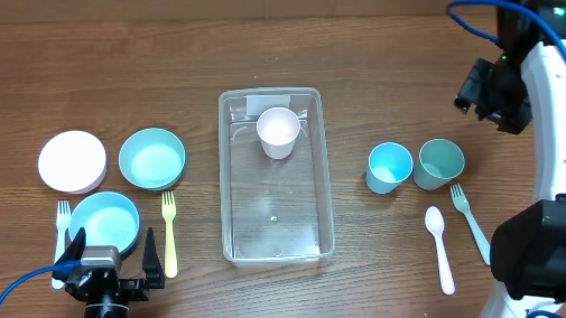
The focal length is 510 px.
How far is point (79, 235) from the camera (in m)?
0.736
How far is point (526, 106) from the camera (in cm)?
70.7
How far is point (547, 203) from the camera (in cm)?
47.4
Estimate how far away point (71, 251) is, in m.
0.714
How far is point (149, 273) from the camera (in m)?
0.711
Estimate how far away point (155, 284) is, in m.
0.738
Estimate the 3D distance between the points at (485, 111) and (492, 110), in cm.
1.0
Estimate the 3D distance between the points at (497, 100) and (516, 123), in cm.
6.0
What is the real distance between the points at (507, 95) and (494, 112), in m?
0.046
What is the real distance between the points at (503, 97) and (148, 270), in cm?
53.0
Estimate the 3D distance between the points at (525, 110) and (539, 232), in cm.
29.4
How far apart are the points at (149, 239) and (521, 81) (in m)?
0.532
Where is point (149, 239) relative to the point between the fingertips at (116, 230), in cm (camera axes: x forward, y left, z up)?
-2.3, -5.5, -1.1
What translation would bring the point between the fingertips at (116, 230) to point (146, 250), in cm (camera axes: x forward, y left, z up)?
-3.8, -5.3, -2.6
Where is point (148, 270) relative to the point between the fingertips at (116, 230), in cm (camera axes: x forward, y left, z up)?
-5.6, -6.0, -5.1
